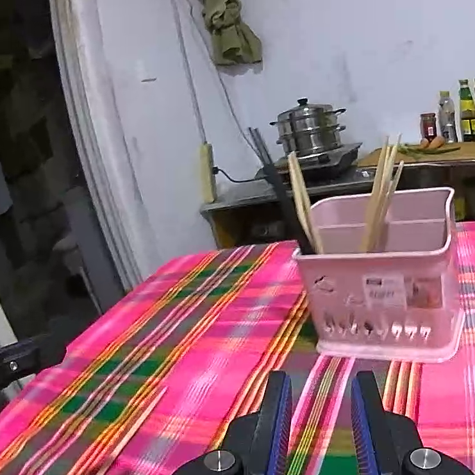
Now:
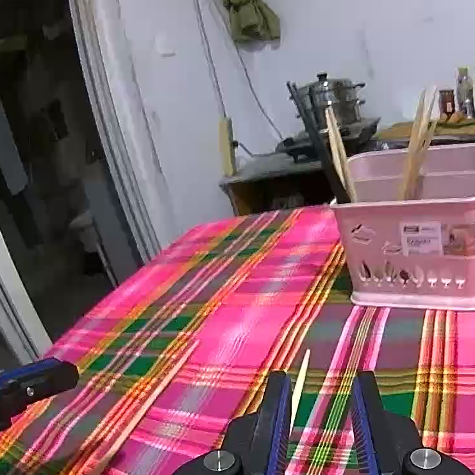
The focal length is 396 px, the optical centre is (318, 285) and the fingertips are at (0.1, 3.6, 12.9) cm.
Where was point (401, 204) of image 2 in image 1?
[363, 257]
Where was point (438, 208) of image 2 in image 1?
[400, 261]
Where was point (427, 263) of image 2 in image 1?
[391, 315]
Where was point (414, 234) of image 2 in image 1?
[377, 287]
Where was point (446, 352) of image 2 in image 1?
[408, 407]
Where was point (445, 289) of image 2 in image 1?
[411, 340]
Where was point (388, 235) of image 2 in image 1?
[350, 287]
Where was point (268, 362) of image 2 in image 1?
[232, 413]
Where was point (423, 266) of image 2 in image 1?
[387, 317]
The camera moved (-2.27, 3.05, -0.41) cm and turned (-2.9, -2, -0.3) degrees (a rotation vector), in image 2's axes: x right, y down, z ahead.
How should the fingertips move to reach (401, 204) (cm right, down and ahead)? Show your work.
Same point in image 1: (363, 257)
Lens distortion: too large to triangulate
Depth ≈ 33.7 cm
Right of the camera ≈ 7.3 cm
Down from the camera ≈ -7.1 cm
Offset = (right, down, depth) − fingertips = (7.3, -7.1, 33.7) − (0.1, 3.6, 12.9) = (7.2, -10.7, 20.8) cm
If I closed now, would that point be between the fingertips? no
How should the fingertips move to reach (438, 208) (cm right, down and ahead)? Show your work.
Same point in image 1: (400, 261)
Lens distortion: too large to triangulate
Depth ≈ 32.4 cm
Right of the camera ≈ 10.3 cm
Down from the camera ≈ -6.6 cm
Offset = (right, down, depth) − fingertips = (10.3, -6.6, 32.4) − (0.1, 3.6, 12.9) = (10.2, -10.2, 19.5) cm
If I closed now, would that point be between the fingertips? no
